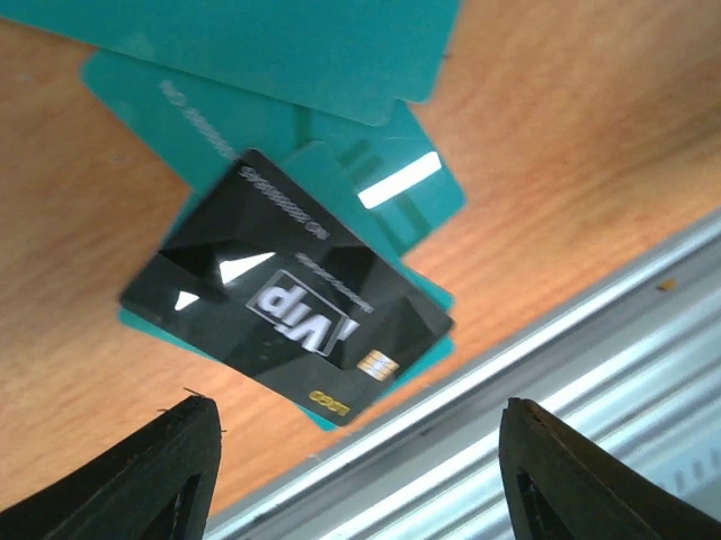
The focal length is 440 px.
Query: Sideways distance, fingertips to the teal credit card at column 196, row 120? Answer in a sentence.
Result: The left/right gap between the gripper fingers and the teal credit card at column 196, row 120 measures 3.7 cm to the left.
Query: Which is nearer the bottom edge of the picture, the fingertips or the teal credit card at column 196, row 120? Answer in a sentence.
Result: The fingertips are nearer the bottom of the picture than the teal credit card at column 196, row 120.
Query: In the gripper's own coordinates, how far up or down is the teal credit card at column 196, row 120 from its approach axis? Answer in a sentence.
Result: In the tool frame, the up-or-down offset from the tool line to the teal credit card at column 196, row 120 is 5.8 cm up.
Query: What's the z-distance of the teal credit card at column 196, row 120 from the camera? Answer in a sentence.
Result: From the viewpoint of this photo, the teal credit card at column 196, row 120 is 9.9 cm away.
